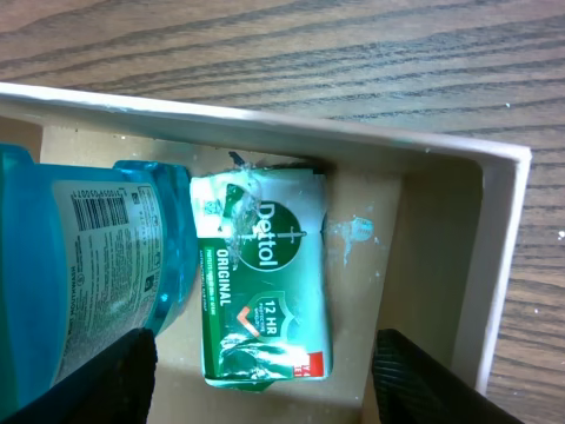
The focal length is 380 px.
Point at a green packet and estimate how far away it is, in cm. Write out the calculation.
Position in the image: (259, 206)
Edges: (257, 170), (267, 385)
Size in pixels = sqrt((267 - 257)^2 + (385 - 170)^2) = 215 px
True size: about 8.8 cm
Distance = focal length * true size / size in pixels = 380 * 8.8 / 215 = 15.6 cm
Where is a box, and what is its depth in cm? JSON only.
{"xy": [432, 186], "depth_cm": 13.0}
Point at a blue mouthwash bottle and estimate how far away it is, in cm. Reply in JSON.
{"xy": [42, 252], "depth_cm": 8.7}
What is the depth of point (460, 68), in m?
0.165
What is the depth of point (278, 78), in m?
0.178
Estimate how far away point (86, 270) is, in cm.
9.9
